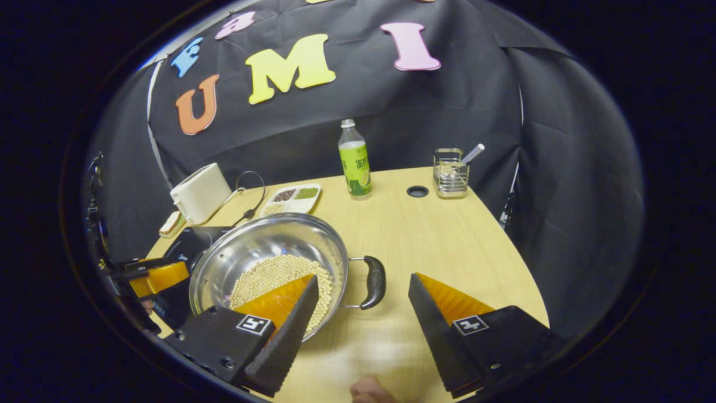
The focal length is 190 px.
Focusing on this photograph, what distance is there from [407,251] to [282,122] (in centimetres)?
68.5

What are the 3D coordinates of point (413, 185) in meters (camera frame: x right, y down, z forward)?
(0.148, -0.050, 0.483)

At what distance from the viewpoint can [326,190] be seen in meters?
0.540

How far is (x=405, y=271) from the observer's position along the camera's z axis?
0.863 ft

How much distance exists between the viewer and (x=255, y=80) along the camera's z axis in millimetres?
527

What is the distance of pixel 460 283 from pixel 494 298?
0.062m

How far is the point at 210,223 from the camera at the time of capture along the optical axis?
491 millimetres

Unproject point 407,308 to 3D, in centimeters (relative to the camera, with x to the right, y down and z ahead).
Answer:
(6.4, 16.0, 20.5)

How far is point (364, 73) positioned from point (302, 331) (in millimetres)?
757

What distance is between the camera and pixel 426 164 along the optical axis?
2.313 feet

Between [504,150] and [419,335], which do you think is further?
[504,150]

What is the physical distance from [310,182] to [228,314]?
57.5 centimetres

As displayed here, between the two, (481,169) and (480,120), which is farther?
(481,169)

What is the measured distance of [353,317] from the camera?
209 millimetres

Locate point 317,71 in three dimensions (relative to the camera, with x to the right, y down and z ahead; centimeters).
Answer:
(-15.3, -54.9, 53.0)

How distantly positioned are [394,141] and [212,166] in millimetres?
709

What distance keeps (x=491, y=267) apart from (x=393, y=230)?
0.196m

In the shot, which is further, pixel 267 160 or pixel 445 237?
pixel 267 160

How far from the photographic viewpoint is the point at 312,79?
1.805 feet

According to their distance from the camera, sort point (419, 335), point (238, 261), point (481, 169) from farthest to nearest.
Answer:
point (481, 169)
point (238, 261)
point (419, 335)

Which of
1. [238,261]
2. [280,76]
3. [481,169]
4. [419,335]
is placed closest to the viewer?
[419,335]

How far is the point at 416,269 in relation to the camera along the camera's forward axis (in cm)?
26.1

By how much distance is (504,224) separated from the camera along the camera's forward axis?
2.544 feet
